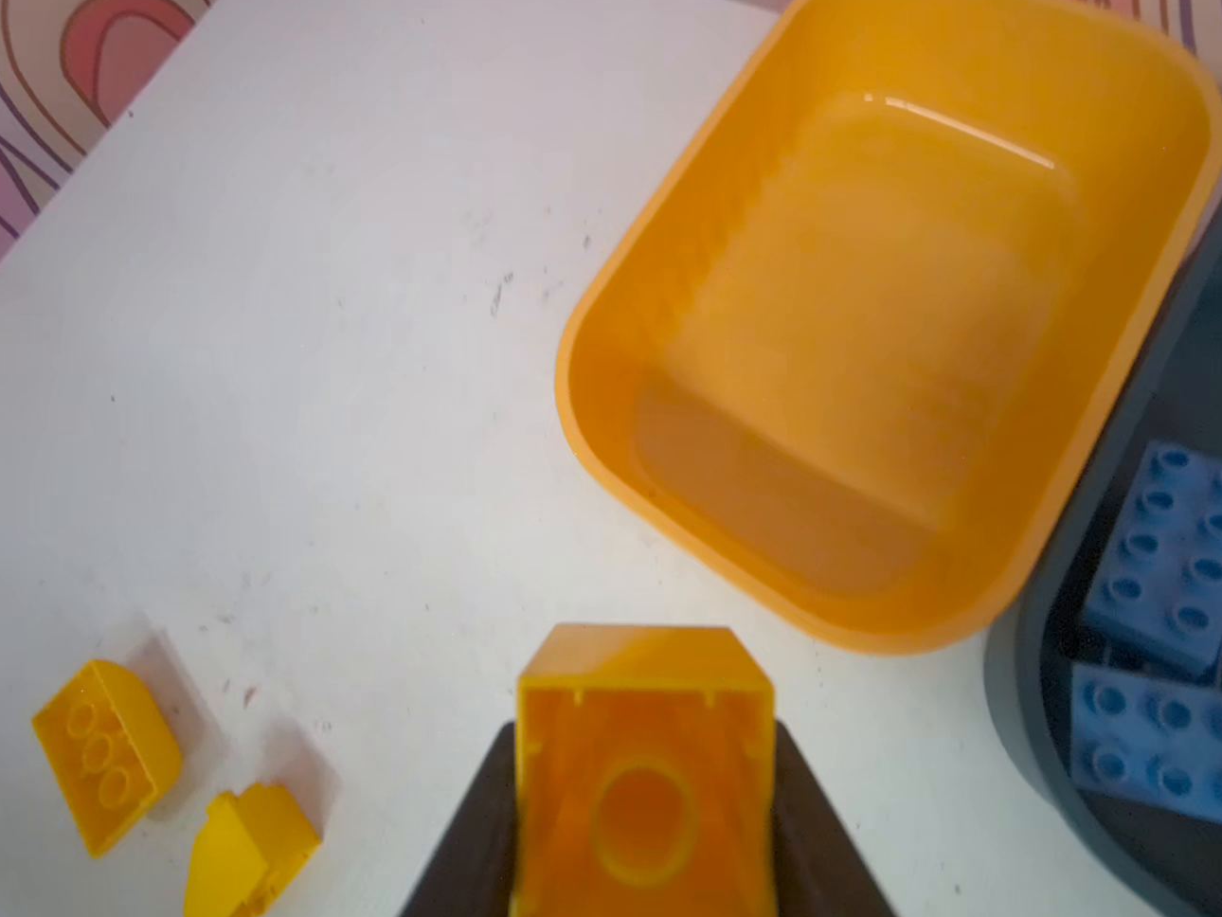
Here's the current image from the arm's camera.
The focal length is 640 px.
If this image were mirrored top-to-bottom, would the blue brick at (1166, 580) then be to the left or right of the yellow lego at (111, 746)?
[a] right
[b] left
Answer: a
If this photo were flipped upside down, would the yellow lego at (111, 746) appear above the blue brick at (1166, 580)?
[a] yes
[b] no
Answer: a
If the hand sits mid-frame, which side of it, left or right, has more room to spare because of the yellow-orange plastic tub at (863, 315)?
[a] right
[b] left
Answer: b
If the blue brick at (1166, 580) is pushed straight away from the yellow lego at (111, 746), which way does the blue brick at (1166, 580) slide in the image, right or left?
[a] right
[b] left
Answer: a
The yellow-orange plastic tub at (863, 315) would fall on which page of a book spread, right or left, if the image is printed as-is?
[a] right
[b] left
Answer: a
